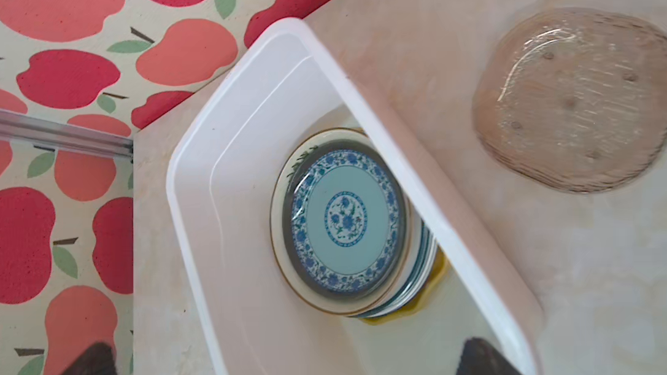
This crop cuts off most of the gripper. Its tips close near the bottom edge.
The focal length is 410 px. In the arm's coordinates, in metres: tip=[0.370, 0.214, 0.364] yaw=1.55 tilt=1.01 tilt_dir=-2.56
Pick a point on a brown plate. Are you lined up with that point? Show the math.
Brown plate: pixel (583, 102)
Where the gripper would land, going straight down: (505, 306)
Offset right in the picture: about 0.040 m
Offset up in the picture: about 0.147 m
Picture right, in the arm's axes = (cos(yaw), sin(yaw)) = (cos(1.55), sin(1.55)) = (0.021, 1.000)
Picture up, in the arm's axes = (-sin(yaw), cos(yaw)) = (-1.000, 0.021)
Move = offset right * picture right + offset up * picture up = 0.040 * (0.021, 1.000) + 0.147 * (-1.000, 0.021) = (-0.146, 0.043) m
New position = tip + move = (0.370, 0.214) + (-0.146, 0.043) = (0.224, 0.257) m
Distance to move = sqrt((-0.146)^2 + 0.043^2) = 0.152 m
Lined up (within 0.02 m)? 0.152 >= 0.02, so no
